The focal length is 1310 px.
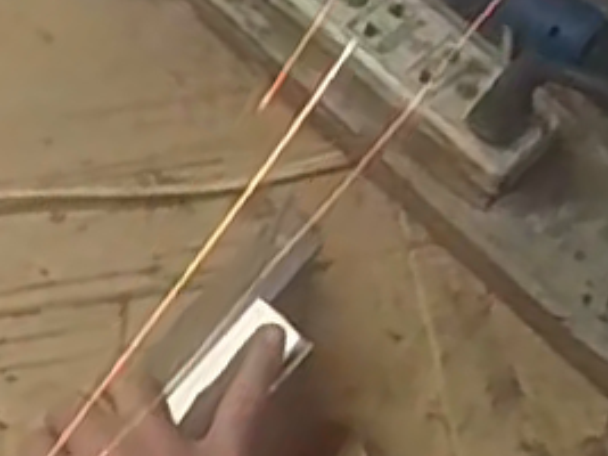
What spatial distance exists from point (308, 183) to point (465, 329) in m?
0.100

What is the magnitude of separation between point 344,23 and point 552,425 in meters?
0.200

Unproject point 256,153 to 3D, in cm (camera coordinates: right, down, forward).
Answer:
(-2.3, -3.5, 62.6)

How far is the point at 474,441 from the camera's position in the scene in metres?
0.567

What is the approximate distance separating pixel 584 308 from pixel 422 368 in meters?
0.075

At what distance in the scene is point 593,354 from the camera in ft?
1.823

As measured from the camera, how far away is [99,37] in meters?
0.664

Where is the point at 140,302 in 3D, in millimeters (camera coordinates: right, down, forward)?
(-75, 34, 598)

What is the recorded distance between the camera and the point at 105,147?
2.093ft

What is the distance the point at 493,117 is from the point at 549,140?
4.2 centimetres

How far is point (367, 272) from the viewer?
1.983 ft

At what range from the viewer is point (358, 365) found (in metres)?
0.581

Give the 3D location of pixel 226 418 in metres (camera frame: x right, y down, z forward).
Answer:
(-0.030, 0.073, 0.499)

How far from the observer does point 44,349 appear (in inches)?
23.04

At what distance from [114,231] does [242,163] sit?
2.71 inches

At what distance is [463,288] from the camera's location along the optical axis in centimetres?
60.3

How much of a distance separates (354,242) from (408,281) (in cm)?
3.1

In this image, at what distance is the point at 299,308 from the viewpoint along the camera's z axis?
1.941 feet
